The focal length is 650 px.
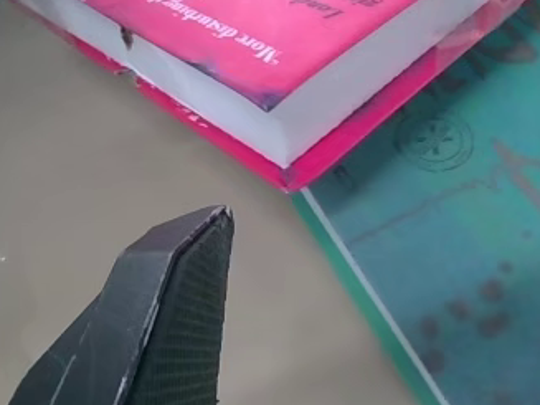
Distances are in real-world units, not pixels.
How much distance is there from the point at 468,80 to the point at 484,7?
39 mm

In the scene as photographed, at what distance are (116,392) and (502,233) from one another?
0.501 feet

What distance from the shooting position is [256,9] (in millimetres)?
175

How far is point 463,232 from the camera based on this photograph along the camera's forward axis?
19.2 cm

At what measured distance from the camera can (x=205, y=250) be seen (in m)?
0.088

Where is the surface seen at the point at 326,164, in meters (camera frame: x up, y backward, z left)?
(0.010, -0.171, -0.015)

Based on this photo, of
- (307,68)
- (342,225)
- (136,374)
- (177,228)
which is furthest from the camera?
(342,225)

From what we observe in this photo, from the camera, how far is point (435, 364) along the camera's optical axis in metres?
0.169

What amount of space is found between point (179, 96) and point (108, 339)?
0.427 feet

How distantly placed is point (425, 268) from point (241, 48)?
81mm

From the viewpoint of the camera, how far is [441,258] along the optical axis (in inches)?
7.39

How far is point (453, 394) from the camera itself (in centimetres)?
16.4

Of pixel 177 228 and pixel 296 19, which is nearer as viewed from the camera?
pixel 177 228

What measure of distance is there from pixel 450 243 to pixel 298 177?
0.053 metres

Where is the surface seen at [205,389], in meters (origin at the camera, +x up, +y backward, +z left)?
(-0.024, -0.085, 0.008)

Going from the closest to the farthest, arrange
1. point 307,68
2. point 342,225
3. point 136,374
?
point 136,374, point 307,68, point 342,225

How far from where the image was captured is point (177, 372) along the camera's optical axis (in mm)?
75

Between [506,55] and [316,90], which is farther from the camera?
[506,55]

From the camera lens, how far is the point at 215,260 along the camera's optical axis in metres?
0.093

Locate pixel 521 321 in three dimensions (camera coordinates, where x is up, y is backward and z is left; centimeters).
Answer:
(-3.3, -17.5, -6.9)

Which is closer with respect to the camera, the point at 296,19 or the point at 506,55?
the point at 296,19

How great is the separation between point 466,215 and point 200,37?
0.094 meters

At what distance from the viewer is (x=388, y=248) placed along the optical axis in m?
0.191
